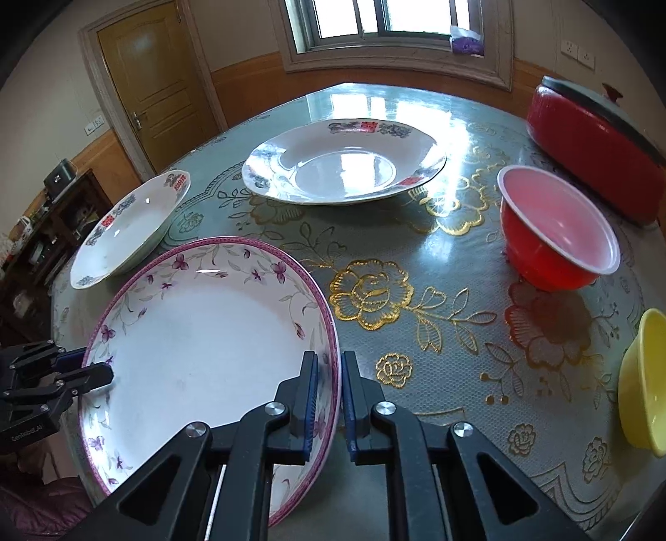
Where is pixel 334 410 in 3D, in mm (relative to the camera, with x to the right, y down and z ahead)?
(3, 52, 102)

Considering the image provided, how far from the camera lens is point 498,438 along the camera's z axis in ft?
0.33

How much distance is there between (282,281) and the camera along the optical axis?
0.528ft

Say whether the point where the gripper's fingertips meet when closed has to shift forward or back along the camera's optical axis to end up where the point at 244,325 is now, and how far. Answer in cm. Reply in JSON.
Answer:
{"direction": "forward", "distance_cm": 3.2}

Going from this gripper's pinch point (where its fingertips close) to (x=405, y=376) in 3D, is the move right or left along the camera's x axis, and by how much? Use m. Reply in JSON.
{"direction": "right", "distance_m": 0.043}

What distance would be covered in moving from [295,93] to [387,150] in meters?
1.71

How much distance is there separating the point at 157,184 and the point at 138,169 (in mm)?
2270

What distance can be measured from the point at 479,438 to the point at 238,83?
252.5cm

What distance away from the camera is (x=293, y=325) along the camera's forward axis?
0.15 meters

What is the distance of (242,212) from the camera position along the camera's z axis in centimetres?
25.1

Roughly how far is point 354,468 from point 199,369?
4.51 inches

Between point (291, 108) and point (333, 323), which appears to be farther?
point (291, 108)

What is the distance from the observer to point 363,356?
0.479 ft

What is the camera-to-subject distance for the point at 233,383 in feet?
0.46

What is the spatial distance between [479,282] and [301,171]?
21.4 centimetres

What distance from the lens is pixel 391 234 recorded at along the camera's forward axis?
0.20 m

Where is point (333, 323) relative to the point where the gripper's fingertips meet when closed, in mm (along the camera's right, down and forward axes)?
(2, -20, -2)

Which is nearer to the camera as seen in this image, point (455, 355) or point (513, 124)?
point (455, 355)

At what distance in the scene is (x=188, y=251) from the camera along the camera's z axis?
0.18 metres

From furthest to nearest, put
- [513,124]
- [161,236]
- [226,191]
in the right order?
[513,124]
[226,191]
[161,236]

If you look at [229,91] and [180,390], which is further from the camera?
[229,91]

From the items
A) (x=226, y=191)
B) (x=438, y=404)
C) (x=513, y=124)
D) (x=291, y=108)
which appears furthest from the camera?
(x=291, y=108)

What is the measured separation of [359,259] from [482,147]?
0.30 metres

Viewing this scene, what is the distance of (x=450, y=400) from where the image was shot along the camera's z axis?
0.12m

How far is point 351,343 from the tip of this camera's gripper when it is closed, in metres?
0.03

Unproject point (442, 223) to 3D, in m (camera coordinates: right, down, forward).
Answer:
(0.099, -0.057, 0.199)

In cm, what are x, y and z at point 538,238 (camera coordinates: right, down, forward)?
(12.4, -3.1, 11.0)
